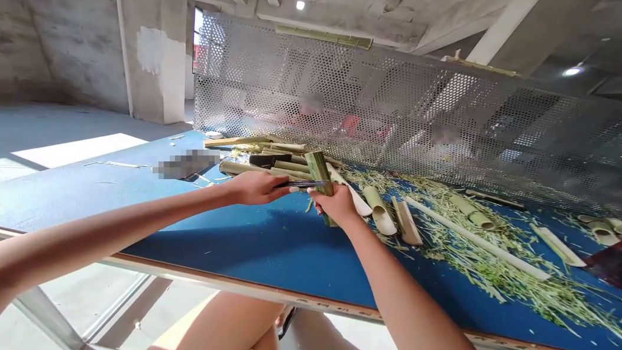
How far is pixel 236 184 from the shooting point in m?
0.290

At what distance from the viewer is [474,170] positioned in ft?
4.250

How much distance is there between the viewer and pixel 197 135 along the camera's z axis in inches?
24.97

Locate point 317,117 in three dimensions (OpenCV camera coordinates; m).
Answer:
(0.040, -0.554, 1.318)

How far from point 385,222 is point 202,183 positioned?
41.2 centimetres

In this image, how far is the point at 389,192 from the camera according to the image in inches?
24.77

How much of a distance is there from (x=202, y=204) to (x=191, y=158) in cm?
24.4

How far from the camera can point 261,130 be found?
1.006 meters

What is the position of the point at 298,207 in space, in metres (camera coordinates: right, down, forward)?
(-0.029, 0.090, 0.406)

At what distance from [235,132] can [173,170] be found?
46.0 centimetres

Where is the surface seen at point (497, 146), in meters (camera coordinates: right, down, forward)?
(1.611, -0.349, 1.825)

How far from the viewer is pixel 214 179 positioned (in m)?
0.415

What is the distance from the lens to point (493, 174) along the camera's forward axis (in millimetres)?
1322

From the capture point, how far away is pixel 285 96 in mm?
1410

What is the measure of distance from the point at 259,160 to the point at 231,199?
0.276 m

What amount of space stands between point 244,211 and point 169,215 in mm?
129

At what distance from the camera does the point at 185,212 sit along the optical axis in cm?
25.1
